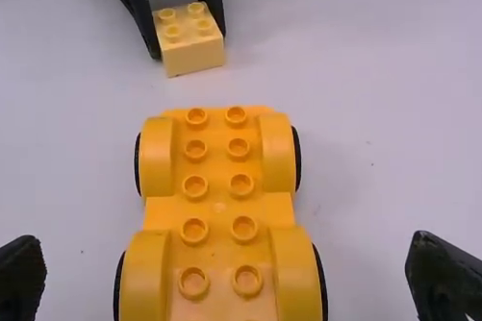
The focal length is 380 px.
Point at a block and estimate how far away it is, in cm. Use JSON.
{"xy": [191, 40], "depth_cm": 19.1}
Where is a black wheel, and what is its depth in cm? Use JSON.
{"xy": [326, 305], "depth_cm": 11.0}
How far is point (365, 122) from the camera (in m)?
0.178
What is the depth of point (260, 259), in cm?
11.7
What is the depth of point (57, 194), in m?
0.158
